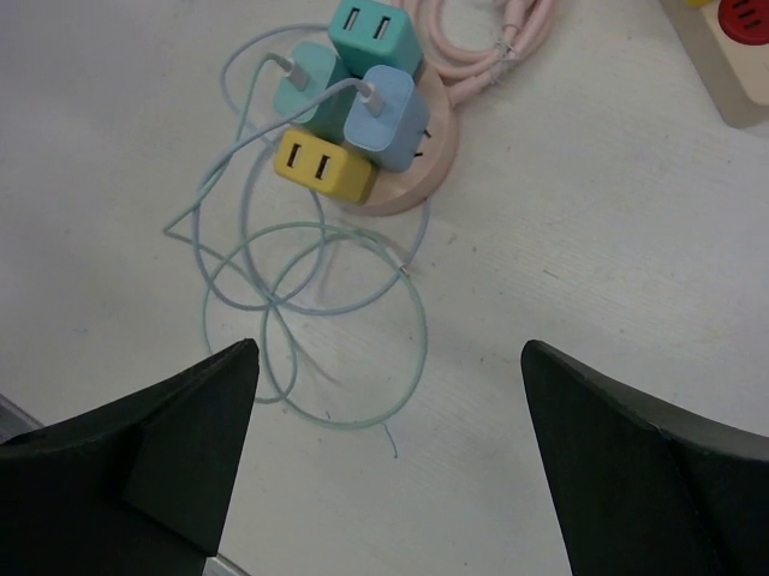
[request] Not the length, the width: how wide is the yellow plug at pixel column 308, row 161?
[reply] Around 2.4 cm
[request] What's the depth of the blue plug at pixel column 388, row 137 in this frame?
[reply] Around 23.4 cm
[request] Please, the length of the yellow plug at pixel column 308, row 161?
[reply] Around 5.4 cm
[request] I want to know how far the yellow plug at pixel column 308, row 161 is from the teal USB plug at pixel column 373, row 33.
[reply] Around 7.1 cm
